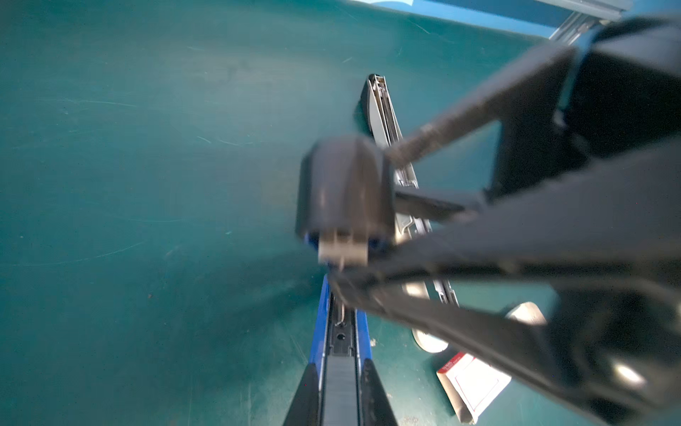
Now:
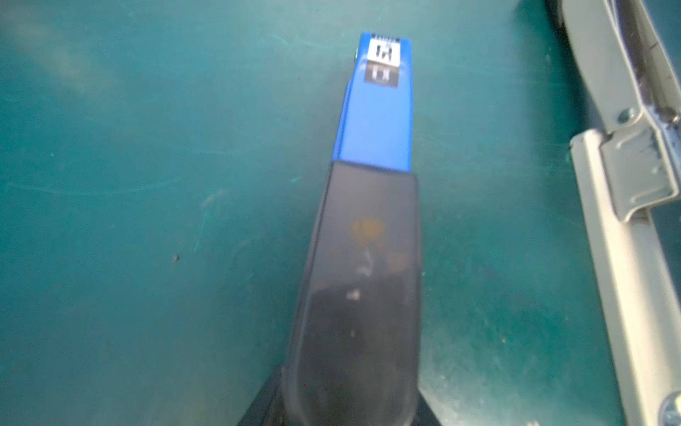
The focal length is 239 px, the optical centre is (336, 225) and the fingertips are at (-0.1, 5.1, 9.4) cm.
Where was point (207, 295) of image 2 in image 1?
[177, 315]
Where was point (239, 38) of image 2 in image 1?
[173, 139]
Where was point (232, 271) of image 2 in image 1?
[193, 296]
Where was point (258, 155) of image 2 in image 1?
[200, 220]
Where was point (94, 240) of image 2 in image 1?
[78, 295]
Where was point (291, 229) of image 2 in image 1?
[231, 263]
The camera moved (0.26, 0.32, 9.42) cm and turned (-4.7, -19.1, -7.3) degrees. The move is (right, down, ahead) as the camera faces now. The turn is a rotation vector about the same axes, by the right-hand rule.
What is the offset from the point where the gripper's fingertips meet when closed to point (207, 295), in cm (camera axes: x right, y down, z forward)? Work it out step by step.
Same point in image 1: (177, 315)
Lens distortion: small
With the camera's turn undone = (177, 315) rotated by (4.7, 19.1, 7.3) degrees = (269, 269)
Shift in x = 269 - 207 = 62 px
Pixels from centre = 269 - 336 = -67 px
Depth = (focal length × move right - pixels from centre × move ahead) / shift = (239 × 0.26 - (-67) × 9.42) / 62 = (62.14 - (-631.14)) / 62 = 693.28 / 62 = 11.2 cm
Right of the camera ≈ -6.0 cm
Down from the camera ≈ 3.0 cm
From the fingertips = (right, down, depth) - fingertips = (-6.0, 3.0, 11.2) - (-0.1, 5.1, 9.4) = (-5.9, -2.1, 1.8) cm
Between the fingers? no
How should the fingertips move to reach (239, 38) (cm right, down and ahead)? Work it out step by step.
Same point in image 1: (173, 139)
Lens distortion: small
With the camera's turn undone = (173, 139) rotated by (4.7, 19.1, 7.3) degrees = (279, 117)
Shift in y = 117 - 38 = 79 px
Pixels from centre = 117 - 225 = -108 px
Depth = (focal length × move down - pixels from centre × move ahead) / shift = (239 × 0.32 - (-108) × 9.42) / 79 = (76.48 - (-1017.36)) / 79 = 1093.84 / 79 = 13.8 cm
Right of the camera ≈ -5.6 cm
Down from the camera ≈ -10.1 cm
From the fingertips = (right, down, depth) - fingertips = (-5.6, -10.1, 13.8) - (-0.1, 5.1, 9.4) = (-5.5, -15.2, 4.4) cm
Between the fingers? no
